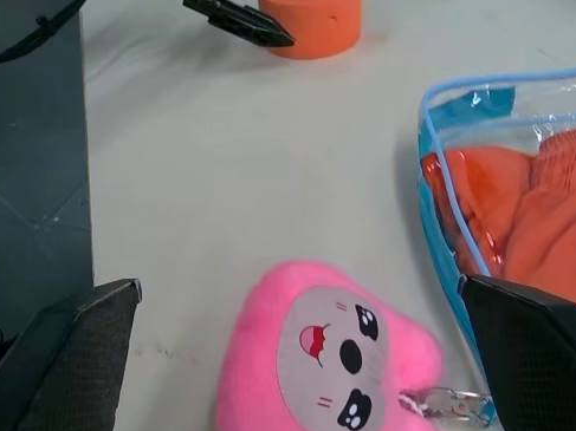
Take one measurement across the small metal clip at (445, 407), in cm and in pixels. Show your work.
True size ≈ 1.3 cm
Endpoints: (444, 418), (449, 389)
Size in the image = √((449 − 444)² + (418 − 389)²) = 29 px
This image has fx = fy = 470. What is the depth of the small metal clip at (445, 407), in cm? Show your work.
Distance from the camera = focal length × true size ÷ size in the image = 470 × 1.3 ÷ 29 = 21.1 cm
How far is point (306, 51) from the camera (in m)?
0.42
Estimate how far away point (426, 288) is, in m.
0.25
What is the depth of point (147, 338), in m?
0.25
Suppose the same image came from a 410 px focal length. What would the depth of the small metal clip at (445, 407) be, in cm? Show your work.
Distance from the camera = focal length × true size ÷ size in the image = 410 × 1.3 ÷ 29 = 18.4 cm
